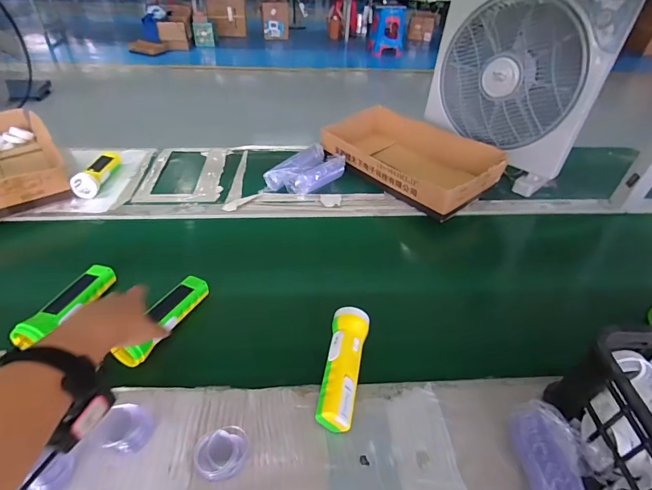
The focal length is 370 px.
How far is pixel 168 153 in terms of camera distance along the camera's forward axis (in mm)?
976

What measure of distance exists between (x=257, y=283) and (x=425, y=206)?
1.283 ft

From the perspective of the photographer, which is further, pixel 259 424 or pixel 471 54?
pixel 471 54

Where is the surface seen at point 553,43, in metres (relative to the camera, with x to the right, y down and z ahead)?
(0.448, -0.396, 0.760)

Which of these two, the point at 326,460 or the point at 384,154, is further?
the point at 384,154

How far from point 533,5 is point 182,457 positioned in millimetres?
979

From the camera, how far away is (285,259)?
2.630 feet

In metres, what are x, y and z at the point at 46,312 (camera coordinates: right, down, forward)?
(-0.410, 0.099, 0.535)

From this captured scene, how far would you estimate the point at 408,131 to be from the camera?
3.323 feet

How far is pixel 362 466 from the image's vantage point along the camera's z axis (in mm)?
425

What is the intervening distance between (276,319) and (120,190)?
462 mm

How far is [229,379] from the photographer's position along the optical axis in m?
0.745

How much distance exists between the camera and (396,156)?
42.10 inches

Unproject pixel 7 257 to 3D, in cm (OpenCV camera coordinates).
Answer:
(-64.0, 2.6, 73.3)

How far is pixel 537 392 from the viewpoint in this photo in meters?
0.496

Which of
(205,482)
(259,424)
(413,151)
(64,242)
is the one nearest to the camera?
(205,482)

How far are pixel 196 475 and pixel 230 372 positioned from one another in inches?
13.83

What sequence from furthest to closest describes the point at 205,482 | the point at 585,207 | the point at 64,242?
the point at 585,207, the point at 64,242, the point at 205,482

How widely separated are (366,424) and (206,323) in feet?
1.377

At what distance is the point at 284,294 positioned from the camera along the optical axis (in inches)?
31.52

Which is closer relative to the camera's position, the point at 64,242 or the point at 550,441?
the point at 550,441

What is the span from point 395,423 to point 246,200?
21.61 inches

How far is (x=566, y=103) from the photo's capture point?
30.87 inches
